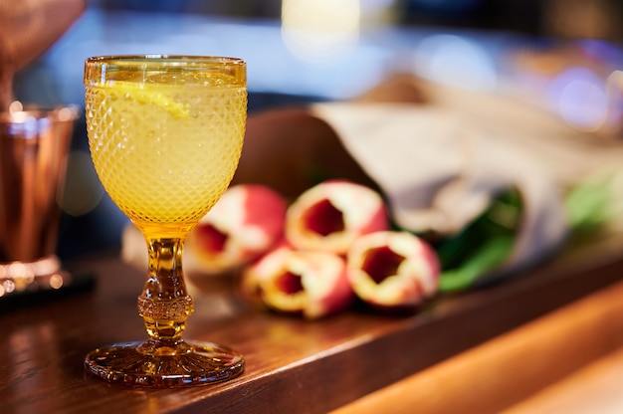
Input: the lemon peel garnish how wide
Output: 0.4 inches wide.
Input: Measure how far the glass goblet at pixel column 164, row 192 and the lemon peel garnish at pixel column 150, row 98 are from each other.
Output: It's about 1.9 inches.
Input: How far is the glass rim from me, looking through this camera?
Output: The camera is 27.4 inches from the glass rim.
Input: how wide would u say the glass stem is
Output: Somewhere near 0.9 inches.
